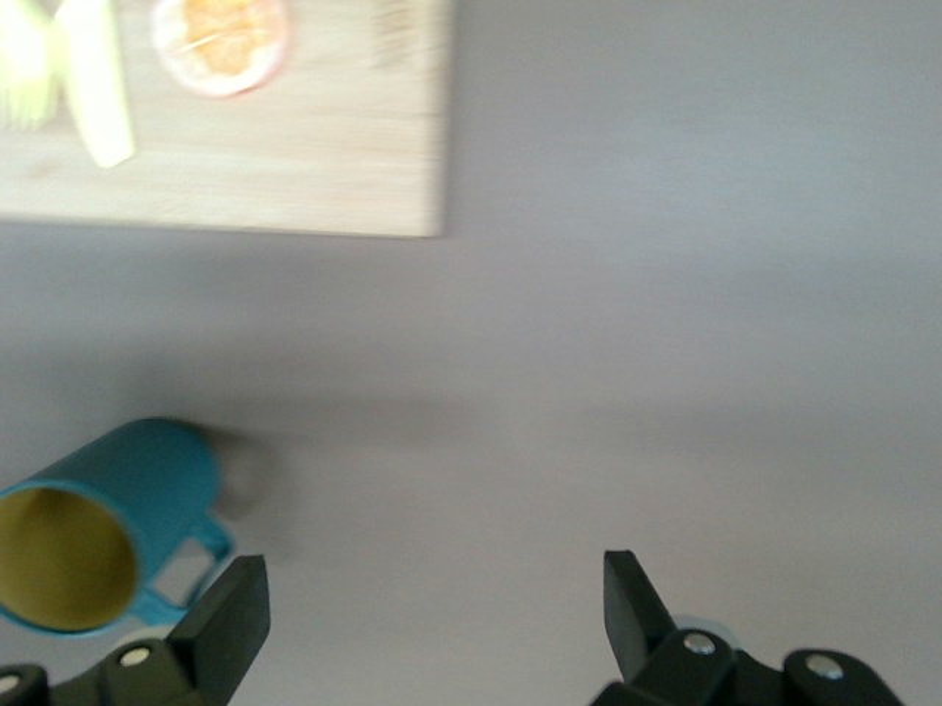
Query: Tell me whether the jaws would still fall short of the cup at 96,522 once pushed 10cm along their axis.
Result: Yes.
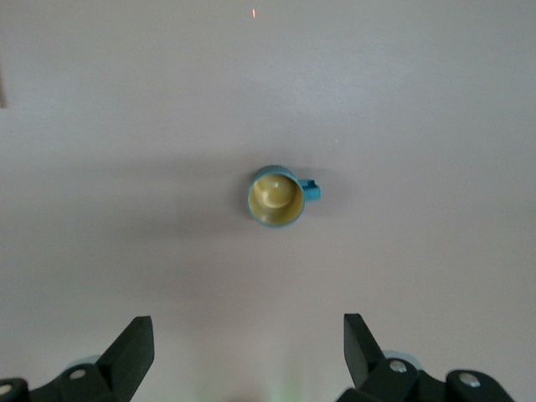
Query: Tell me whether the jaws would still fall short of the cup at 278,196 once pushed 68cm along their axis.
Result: No.
